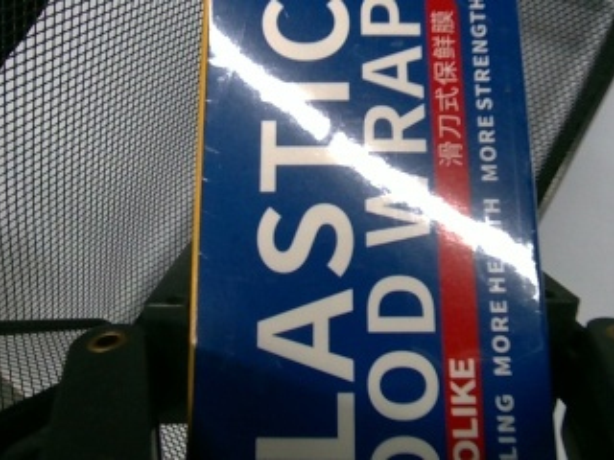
which nearer the point at (x=588, y=37) vs the point at (x=453, y=322): The point at (x=453, y=322)
distance from camera to the point at (x=474, y=413): 5.4 cm
the point at (x=85, y=273) depth from viewpoint: 26.3 cm
